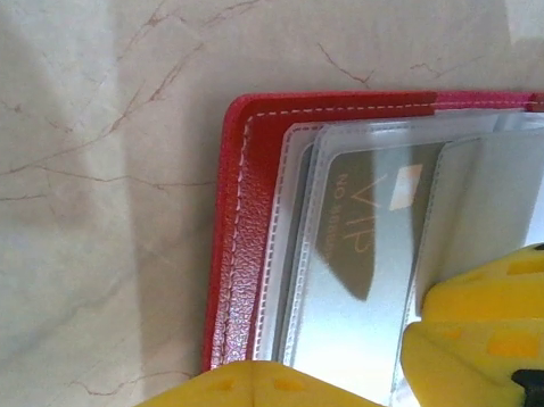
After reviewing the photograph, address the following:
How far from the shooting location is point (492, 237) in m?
0.15

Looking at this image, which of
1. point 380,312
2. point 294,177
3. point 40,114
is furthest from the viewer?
point 380,312

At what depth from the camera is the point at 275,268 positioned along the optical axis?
99mm

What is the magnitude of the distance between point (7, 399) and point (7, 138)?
0.05m

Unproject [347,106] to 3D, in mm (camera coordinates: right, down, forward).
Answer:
(16, -20, 95)

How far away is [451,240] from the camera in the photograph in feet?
0.44

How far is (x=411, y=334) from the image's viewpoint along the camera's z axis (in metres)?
0.12

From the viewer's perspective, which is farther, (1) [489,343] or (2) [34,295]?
(1) [489,343]

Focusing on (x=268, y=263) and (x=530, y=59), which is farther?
(x=530, y=59)

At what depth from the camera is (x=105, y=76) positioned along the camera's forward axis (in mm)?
72

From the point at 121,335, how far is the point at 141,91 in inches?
1.99

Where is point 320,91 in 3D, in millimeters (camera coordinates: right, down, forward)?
(10, -24, 96)

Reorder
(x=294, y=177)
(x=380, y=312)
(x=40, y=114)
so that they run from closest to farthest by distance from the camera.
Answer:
(x=40, y=114) < (x=294, y=177) < (x=380, y=312)

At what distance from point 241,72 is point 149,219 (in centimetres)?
3.3

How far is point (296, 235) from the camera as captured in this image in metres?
0.10

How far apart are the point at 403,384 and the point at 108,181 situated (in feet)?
0.40

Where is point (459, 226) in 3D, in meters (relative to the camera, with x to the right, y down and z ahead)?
(0.054, 0.007, 0.133)

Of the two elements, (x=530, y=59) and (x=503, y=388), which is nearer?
(x=503, y=388)

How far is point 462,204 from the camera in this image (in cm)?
13.0

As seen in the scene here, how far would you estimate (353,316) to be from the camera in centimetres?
12.1

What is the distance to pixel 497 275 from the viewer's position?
0.13 m

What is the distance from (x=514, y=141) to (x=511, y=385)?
78 millimetres

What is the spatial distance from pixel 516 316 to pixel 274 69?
0.09 metres
